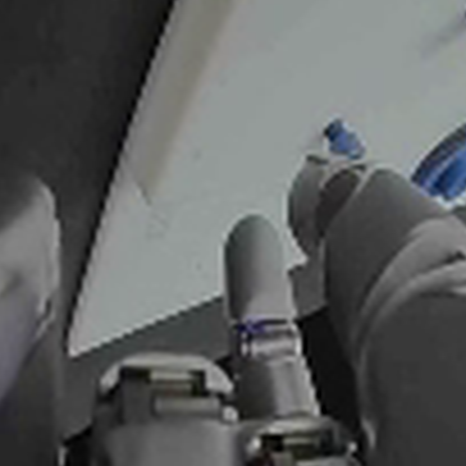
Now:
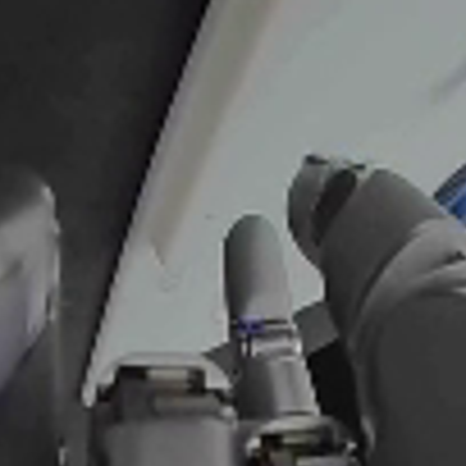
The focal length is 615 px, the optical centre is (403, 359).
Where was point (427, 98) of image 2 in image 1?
[418, 50]
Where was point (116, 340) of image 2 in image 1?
[104, 294]
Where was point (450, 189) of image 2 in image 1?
[442, 152]
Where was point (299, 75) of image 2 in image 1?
[289, 14]
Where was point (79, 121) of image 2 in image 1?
[67, 52]
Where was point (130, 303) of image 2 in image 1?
[115, 249]
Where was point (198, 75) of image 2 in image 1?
[187, 9]
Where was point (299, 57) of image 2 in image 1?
out of view
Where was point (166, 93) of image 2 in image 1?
[155, 30]
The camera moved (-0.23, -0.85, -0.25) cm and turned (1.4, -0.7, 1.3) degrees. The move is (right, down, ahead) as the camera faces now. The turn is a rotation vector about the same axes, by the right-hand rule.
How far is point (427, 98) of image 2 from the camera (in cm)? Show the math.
Match in image 1: (418, 50)
Lens distortion: too large to triangulate
Depth by eye ≈ 24.6 cm
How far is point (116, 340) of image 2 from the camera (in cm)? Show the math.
Match in image 1: (104, 294)
Lens distortion: too large to triangulate
Depth by eye ≈ 23.5 cm
